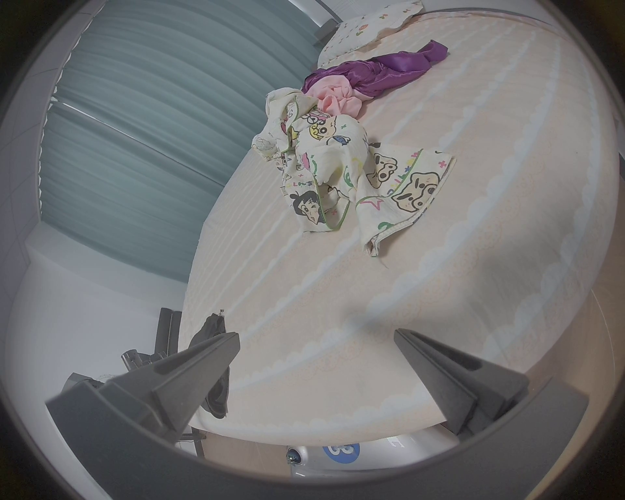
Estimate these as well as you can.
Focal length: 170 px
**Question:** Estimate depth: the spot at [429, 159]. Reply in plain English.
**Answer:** From the lens, the spot at [429, 159] is about 13.7 cm away.

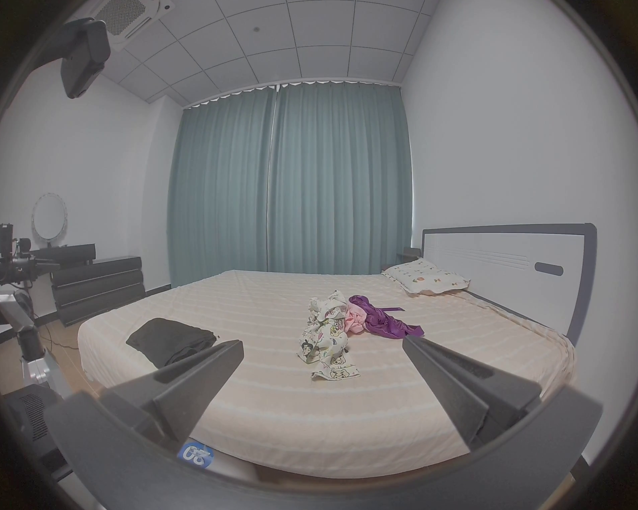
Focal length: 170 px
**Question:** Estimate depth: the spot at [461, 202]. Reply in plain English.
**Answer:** From the lens, the spot at [461, 202] is about 101.9 cm away.

